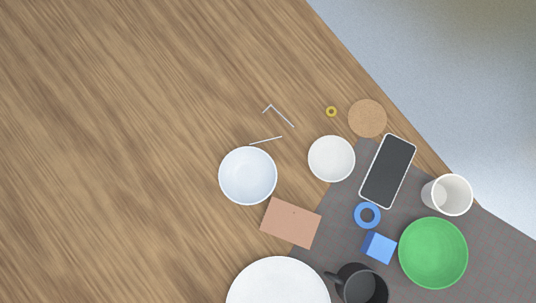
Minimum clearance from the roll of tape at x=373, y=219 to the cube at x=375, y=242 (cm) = 0.5 centimeters
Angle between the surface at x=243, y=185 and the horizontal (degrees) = 0 deg
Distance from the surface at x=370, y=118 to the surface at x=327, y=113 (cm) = 10.0 centimeters
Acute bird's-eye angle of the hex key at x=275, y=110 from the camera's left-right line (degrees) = 44 deg
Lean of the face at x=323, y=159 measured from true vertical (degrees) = 90 deg
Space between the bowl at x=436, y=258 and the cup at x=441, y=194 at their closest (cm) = 1.4 centimeters
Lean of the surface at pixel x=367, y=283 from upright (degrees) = 90 deg
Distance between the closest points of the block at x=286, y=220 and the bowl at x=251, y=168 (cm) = 0.6 centimeters
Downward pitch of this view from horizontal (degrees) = 82 deg
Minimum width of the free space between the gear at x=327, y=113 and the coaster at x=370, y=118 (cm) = 2.6 centimeters
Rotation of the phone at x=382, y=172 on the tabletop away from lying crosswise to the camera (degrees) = 63 deg
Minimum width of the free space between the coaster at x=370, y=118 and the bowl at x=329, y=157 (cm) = 3.4 centimeters
